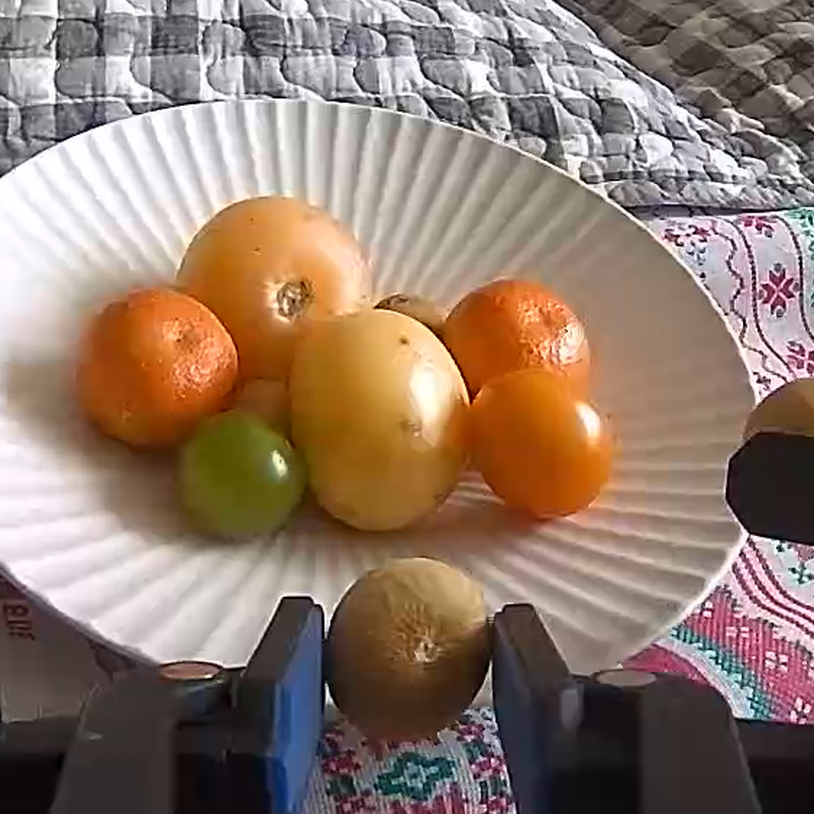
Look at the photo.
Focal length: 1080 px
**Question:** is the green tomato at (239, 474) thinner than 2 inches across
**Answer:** Yep

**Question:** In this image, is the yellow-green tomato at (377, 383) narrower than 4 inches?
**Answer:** Yep

